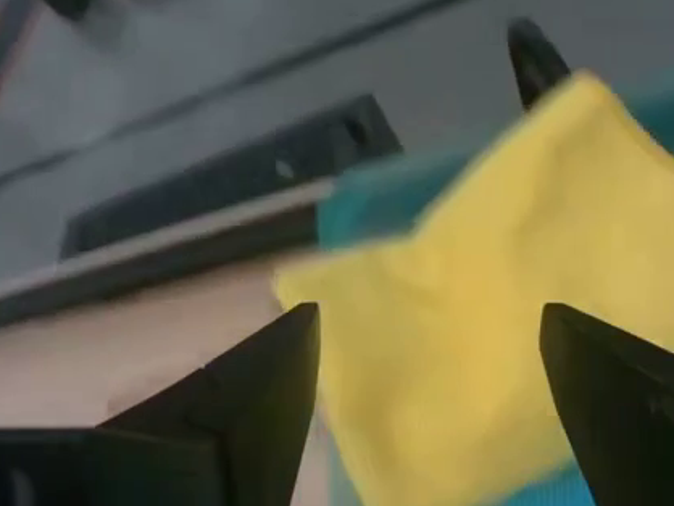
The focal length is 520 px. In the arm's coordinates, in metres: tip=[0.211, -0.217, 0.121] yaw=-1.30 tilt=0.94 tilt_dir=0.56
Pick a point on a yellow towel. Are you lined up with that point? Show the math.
Yellow towel: pixel (578, 221)
Where the gripper would land, going straight down: (510, 409)
Gap right in the image ≈ 0.035 m
Gap up in the image ≈ 0.067 m
Image right, in the arm's axes = (cos(yaw), sin(yaw)) = (cos(-1.30), sin(-1.30)) = (0.267, -0.964)
Image up, in the arm's axes = (-sin(yaw), cos(yaw)) = (0.964, 0.267)
Move = gap right × image right + gap up × image up = 0.035 × (0.267, -0.964) + 0.067 × (0.964, 0.267) = (0.074, -0.016) m
Goal = tip + move = (0.211, -0.217) + (0.074, -0.016) = (0.285, -0.233) m
Length of the move = √(0.074² + (-0.016)²) = 0.076 m
Lined up (within 0.02 m)? 0.076 ≥ 0.02, so no
